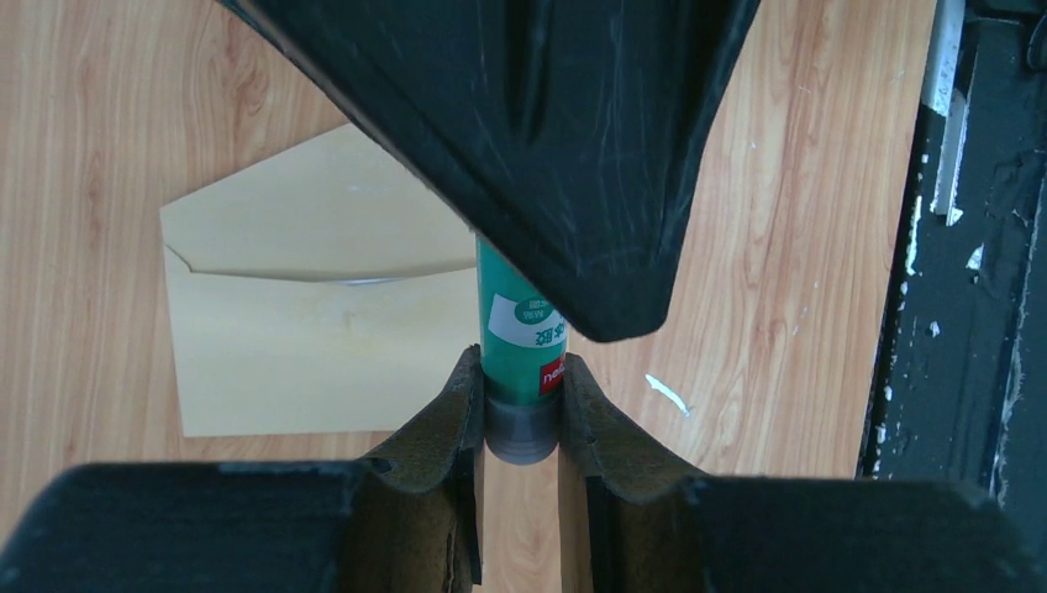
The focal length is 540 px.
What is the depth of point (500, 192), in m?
0.06
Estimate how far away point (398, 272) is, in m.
0.29
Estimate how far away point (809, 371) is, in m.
0.29
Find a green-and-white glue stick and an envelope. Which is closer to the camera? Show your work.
Green-and-white glue stick: pixel (521, 321), depth ~ 10.5 cm
Envelope: pixel (317, 349), depth ~ 29.3 cm
Comparison: 10.5 < 29.3
Closer to the camera: green-and-white glue stick
